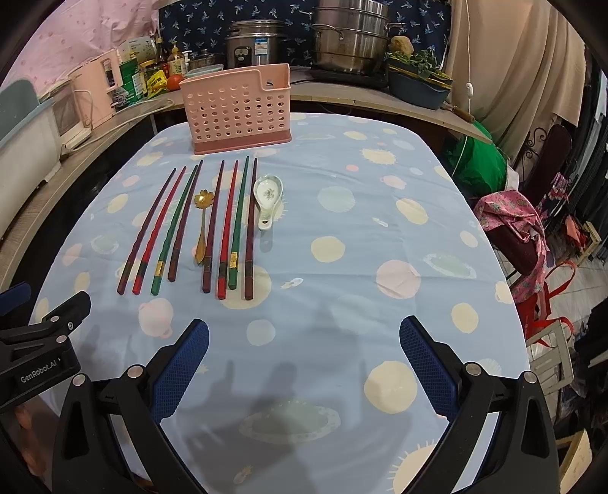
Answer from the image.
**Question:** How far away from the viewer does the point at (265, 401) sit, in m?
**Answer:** I'd say 0.157 meters.

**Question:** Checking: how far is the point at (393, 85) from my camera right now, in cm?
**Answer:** I'd estimate 61.4 centimeters.

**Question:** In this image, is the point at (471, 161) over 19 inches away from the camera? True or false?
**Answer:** true

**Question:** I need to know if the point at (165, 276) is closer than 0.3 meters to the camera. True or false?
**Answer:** true

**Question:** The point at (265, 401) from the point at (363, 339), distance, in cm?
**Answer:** That's roughly 9.6 centimeters.

